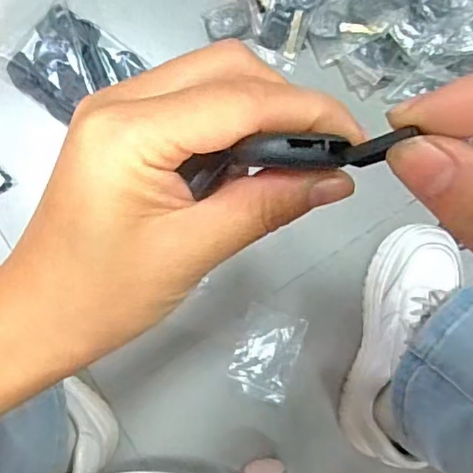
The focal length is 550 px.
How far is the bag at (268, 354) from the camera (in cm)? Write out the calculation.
Edges: (282, 312), (253, 398)
Real span ≈ 10.3 cm
Apparent span = sqrt((282 - 253)^2 + (398 - 312)^2) = 91 px
Depth = focal length * real span / apparent span = 550 * 10.3 / 91 = 62.3 cm
